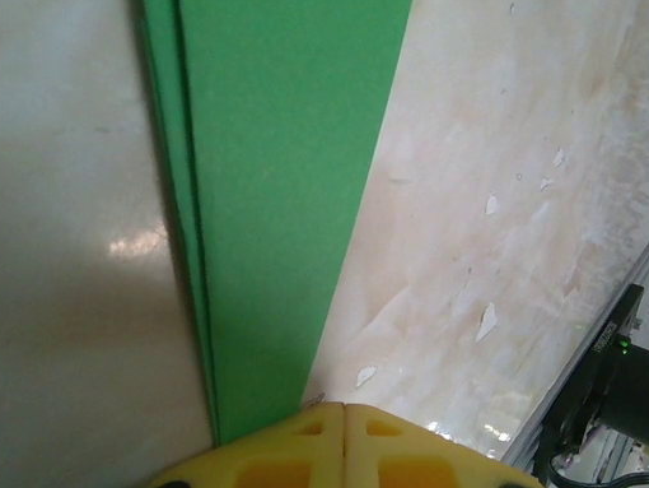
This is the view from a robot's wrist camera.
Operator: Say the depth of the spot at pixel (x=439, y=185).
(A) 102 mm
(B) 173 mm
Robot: (A) 102 mm
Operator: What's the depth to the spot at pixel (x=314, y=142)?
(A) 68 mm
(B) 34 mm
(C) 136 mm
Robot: (A) 68 mm
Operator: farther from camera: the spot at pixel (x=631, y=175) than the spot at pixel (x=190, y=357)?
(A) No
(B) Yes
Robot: (B) Yes
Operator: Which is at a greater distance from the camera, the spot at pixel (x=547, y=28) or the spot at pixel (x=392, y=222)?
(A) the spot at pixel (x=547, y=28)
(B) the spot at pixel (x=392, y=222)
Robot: (A) the spot at pixel (x=547, y=28)
